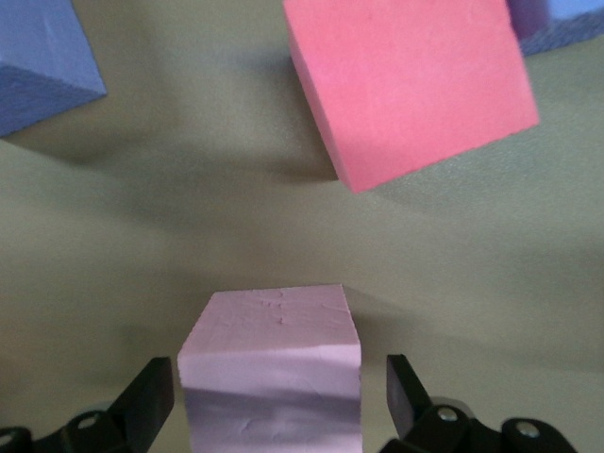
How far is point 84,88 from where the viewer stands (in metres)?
0.149

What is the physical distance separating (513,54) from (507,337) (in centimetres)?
13.9

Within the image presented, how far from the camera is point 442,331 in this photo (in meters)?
0.182

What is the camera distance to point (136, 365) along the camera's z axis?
7.43 inches

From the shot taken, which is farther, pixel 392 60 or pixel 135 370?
pixel 135 370

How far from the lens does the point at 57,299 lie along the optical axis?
0.600 feet

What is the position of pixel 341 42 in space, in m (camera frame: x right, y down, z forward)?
(0.010, -0.052, 0.102)

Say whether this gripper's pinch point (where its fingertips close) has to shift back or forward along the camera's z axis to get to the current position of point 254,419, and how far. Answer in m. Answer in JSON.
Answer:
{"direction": "back", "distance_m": 0.041}

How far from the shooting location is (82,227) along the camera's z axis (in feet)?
0.576

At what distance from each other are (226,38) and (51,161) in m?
0.100

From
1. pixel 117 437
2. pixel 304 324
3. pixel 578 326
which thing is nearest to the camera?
pixel 117 437

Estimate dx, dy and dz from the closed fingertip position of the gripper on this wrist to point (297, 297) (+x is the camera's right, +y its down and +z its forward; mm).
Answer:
(8, -28, 1)

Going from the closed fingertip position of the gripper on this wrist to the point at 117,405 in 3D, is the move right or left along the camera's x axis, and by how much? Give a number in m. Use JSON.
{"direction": "left", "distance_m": 0.048}

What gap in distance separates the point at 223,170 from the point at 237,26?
0.062 metres

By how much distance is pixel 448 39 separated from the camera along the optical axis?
101mm

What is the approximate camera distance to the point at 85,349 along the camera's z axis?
188 mm

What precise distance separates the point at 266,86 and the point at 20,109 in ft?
0.331

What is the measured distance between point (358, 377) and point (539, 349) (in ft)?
0.396

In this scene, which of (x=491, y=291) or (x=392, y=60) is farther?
(x=491, y=291)

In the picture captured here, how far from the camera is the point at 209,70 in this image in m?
0.161

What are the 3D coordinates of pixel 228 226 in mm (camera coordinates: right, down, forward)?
(-36, -1, 174)

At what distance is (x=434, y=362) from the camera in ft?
0.608

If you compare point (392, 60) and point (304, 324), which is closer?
point (392, 60)

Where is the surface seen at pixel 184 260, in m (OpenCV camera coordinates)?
(-0.058, 0.016, 0.178)

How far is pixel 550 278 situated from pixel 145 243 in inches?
7.76

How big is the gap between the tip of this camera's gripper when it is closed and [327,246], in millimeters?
57

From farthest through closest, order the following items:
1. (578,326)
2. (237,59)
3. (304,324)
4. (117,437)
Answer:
(578,326) → (237,59) → (304,324) → (117,437)
